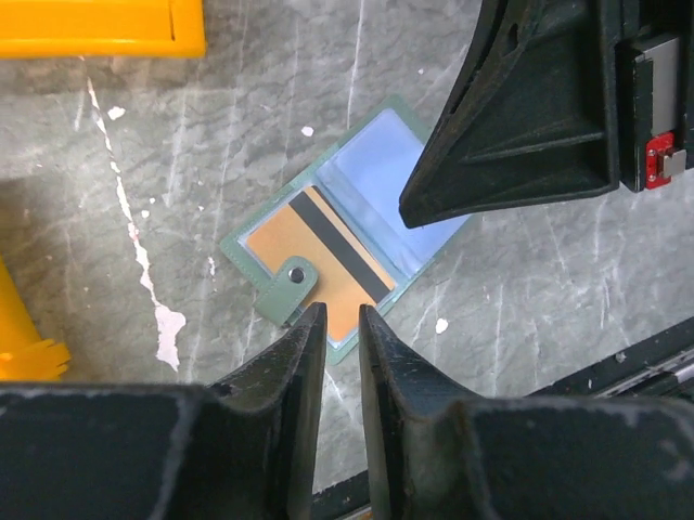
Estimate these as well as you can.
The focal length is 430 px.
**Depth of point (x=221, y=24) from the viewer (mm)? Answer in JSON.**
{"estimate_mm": 262}

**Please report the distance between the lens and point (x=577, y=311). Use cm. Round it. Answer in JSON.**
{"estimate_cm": 33}

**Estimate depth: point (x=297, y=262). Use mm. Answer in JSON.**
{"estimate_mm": 256}

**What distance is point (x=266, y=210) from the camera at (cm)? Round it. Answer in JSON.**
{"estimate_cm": 26}

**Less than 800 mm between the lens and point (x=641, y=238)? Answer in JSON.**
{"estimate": true}

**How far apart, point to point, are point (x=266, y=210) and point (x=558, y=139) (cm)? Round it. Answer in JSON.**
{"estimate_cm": 17}

